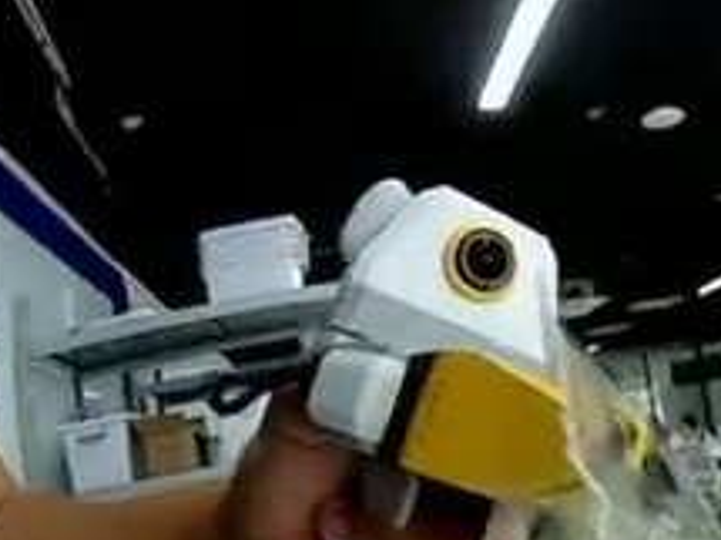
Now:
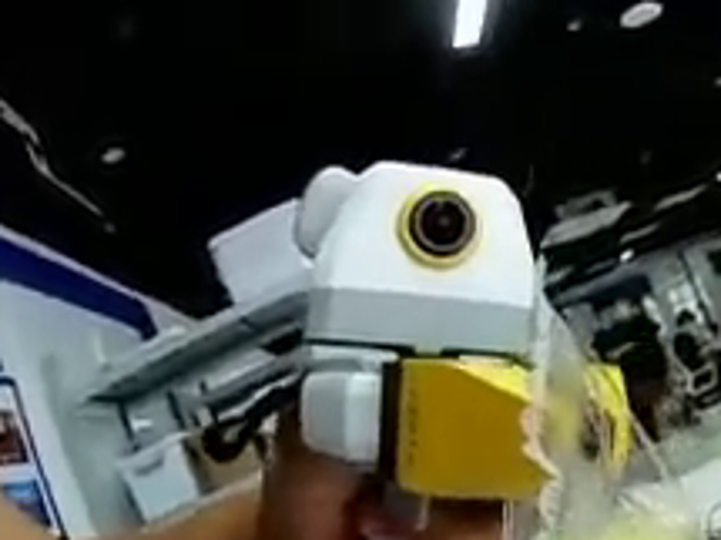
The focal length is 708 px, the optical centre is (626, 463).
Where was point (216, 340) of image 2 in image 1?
[185, 332]
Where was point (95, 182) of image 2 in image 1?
[106, 142]
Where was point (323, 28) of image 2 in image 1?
[362, 55]
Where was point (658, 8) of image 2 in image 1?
[681, 115]
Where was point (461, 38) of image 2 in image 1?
[487, 99]
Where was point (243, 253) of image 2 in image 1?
[228, 255]
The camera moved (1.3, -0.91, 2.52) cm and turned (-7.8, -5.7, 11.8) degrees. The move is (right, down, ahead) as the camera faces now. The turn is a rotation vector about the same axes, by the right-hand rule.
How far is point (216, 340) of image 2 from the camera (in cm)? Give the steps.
Match in image 1: (185, 332)
Lens distortion: too large to triangulate
Estimated depth ≈ 229.9 cm
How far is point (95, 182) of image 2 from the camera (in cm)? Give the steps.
Match in image 1: (106, 142)
Lens distortion: too large to triangulate
Estimated depth ≈ 242.7 cm
